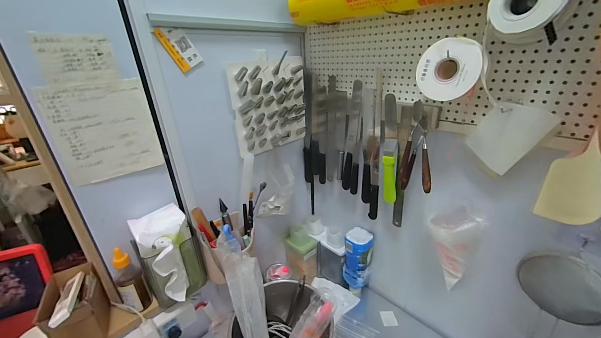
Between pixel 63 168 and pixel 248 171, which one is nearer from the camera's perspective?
pixel 63 168

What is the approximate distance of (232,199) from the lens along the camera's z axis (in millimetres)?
713

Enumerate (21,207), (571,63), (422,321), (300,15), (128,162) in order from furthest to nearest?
1. (21,207)
2. (422,321)
3. (300,15)
4. (128,162)
5. (571,63)

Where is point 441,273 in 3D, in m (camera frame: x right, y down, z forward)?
(0.379, 0.282, 0.681)

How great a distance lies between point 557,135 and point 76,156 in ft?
2.861

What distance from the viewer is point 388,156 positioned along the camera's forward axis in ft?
2.041

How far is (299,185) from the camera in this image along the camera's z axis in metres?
0.923

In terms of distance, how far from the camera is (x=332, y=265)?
0.921m

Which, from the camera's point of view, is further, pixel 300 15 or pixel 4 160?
pixel 4 160

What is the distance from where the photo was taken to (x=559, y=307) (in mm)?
465

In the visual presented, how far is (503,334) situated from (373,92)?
0.671 meters

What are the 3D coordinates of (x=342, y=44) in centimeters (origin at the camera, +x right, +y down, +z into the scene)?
(11.1, -32.5, 66.2)

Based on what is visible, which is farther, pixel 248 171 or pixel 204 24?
pixel 248 171

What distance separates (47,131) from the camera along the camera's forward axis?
0.466 meters

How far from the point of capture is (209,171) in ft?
2.132

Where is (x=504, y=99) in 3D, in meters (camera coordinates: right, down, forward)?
(0.370, -0.127, 0.458)

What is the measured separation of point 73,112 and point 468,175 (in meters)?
0.805

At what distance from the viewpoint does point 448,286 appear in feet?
2.199

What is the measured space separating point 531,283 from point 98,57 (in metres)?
0.959

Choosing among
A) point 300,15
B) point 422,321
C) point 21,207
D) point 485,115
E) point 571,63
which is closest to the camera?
point 571,63

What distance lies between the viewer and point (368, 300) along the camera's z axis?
88.9cm

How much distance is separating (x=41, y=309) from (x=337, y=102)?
0.802 metres

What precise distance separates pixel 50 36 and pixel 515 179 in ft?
2.908
